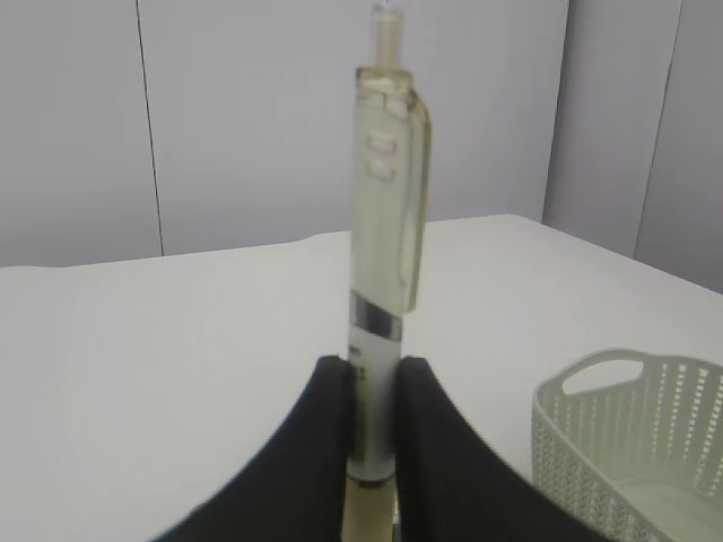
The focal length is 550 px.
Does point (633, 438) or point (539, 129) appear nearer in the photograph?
point (633, 438)

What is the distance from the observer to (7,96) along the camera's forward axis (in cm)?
76.2

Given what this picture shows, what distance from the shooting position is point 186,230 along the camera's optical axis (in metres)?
0.92

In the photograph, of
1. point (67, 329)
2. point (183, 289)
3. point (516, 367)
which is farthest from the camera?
point (183, 289)

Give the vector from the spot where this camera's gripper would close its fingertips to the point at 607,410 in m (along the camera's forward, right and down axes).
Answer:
(0.240, 0.155, 0.070)

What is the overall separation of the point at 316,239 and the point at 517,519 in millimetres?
799

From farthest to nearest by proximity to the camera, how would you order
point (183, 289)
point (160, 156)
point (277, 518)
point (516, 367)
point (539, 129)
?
point (539, 129)
point (160, 156)
point (183, 289)
point (516, 367)
point (277, 518)

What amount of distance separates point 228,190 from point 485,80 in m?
0.51

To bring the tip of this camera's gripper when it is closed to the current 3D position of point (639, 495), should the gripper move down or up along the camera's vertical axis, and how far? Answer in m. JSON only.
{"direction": "down", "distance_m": 0.127}

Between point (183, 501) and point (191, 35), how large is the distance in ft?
2.25

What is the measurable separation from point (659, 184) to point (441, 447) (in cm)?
106.7

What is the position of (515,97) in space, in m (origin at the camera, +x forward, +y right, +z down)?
(1.071, 0.295, -0.297)

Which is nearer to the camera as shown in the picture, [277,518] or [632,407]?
[277,518]

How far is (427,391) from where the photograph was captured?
0.10 meters

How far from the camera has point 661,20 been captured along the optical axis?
95.9cm

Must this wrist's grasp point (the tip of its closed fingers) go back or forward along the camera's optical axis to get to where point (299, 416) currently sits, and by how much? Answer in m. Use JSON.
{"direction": "back", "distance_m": 0.028}

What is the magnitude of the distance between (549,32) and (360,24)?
0.39 m

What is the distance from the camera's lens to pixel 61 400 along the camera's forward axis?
1.473ft

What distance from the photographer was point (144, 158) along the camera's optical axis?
85.5 cm

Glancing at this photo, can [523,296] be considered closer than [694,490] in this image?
No

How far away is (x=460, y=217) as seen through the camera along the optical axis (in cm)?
111.1

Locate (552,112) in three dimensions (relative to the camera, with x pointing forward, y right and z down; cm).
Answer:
(111.8, 38.2, -28.0)

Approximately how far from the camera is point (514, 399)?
18.53 inches

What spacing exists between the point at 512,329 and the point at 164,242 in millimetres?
586

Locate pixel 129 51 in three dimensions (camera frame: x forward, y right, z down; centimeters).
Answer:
(80.0, -33.1, -28.7)

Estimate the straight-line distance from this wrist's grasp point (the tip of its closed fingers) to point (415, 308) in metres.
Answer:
0.51

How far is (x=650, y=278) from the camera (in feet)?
2.46
